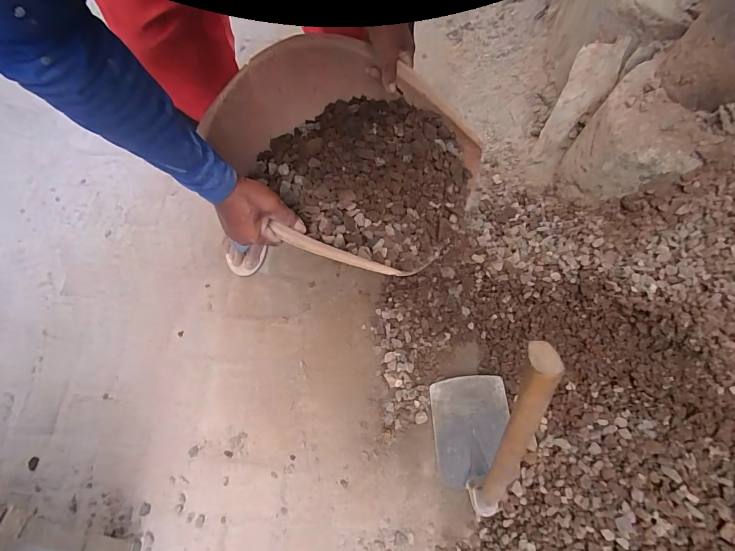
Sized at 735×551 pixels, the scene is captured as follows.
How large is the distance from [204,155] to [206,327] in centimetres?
59.1

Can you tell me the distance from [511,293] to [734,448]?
0.457 meters

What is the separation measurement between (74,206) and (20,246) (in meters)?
0.179

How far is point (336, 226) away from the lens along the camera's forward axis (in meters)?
0.617

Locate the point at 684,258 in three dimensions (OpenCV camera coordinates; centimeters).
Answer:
(58.4, -3.2, 71.9)

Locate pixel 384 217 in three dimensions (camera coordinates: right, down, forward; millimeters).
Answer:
(27, -93, 625)

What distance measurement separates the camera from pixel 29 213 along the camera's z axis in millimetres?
1145

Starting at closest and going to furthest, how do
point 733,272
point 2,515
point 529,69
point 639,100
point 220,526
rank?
point 2,515, point 733,272, point 639,100, point 220,526, point 529,69

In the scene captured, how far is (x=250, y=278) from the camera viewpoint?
1.008 metres

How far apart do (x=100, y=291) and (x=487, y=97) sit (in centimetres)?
122.4

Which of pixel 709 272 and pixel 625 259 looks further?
pixel 625 259

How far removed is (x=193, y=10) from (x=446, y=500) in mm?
1056

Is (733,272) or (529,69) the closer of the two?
(733,272)

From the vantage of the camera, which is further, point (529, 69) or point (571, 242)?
point (529, 69)

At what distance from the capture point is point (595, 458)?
2.545 feet

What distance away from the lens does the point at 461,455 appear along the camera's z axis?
88.5 centimetres

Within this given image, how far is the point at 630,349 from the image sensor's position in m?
0.769

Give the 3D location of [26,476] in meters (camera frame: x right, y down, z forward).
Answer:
(-0.776, 0.457, 0.887)

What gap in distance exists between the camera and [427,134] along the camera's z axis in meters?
0.635

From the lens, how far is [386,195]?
631mm

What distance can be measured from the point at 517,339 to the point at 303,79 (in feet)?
2.405

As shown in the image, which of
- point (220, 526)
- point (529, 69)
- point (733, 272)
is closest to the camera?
point (733, 272)

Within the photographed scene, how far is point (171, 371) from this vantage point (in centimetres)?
94.0
